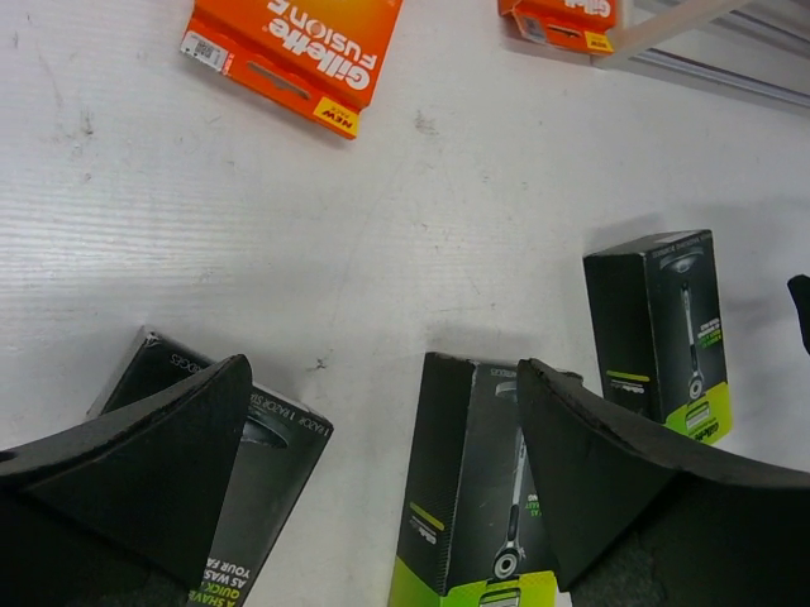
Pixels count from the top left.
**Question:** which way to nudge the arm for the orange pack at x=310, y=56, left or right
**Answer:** left

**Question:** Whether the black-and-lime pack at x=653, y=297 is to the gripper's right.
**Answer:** yes

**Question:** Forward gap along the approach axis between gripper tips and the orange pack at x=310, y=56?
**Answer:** 7.4 in

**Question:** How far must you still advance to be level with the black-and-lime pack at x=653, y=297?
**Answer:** 6.4 in

